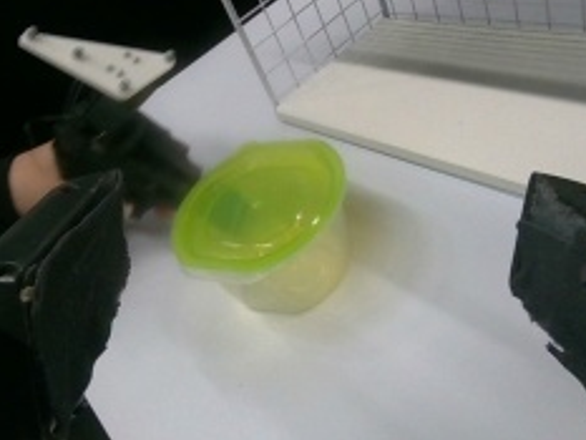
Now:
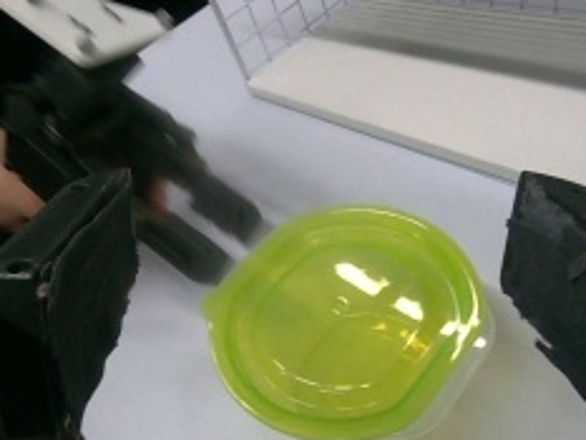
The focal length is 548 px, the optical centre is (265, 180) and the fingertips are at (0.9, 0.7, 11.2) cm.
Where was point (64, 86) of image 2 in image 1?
[104, 117]
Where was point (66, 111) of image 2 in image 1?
[107, 136]
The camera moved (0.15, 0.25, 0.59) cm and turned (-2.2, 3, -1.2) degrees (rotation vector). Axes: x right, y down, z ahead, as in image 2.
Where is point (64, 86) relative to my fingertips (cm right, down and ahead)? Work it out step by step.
In image 1: (104, 117)
Lens distortion: small
Corrected for the turn = (104, 117) rotated by (2.2, -3, 1.2) degrees = (73, 91)
Parallax in x = 73 - 64 = 9 px, too small to triangulate
Depth ≈ 25.6 cm
Right of the camera = (x - centre x) · depth / focal length = (64 - 265) · 25.6 / 548 = -9.4 cm
Down from the camera = (y - centre y) · depth / focal length = (86 - 180) · 25.6 / 548 = -4.4 cm
Offset = (right, down, depth) - fingertips = (-9.4, -4.4, 25.6) - (0.9, 0.7, 11.2) = (-10.3, -5.1, 14.4) cm
Between the fingers? no
